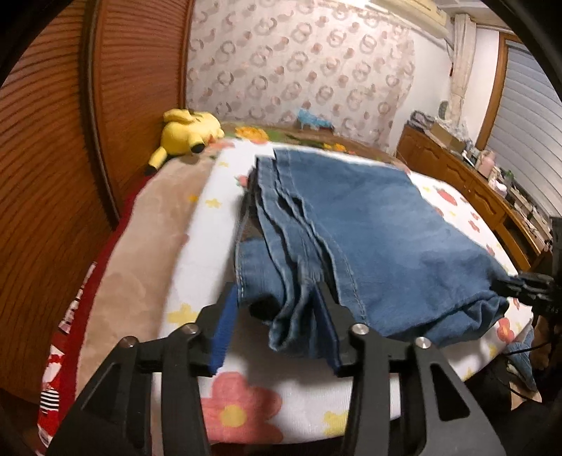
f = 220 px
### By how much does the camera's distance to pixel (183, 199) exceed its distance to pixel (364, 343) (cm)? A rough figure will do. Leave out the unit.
50

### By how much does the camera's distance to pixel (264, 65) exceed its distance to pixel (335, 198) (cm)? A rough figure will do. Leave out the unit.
131

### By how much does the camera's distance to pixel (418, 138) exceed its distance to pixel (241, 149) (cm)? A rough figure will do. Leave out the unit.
130

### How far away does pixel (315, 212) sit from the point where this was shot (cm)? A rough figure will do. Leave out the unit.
19

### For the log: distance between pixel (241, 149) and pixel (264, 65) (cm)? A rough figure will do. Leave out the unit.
179

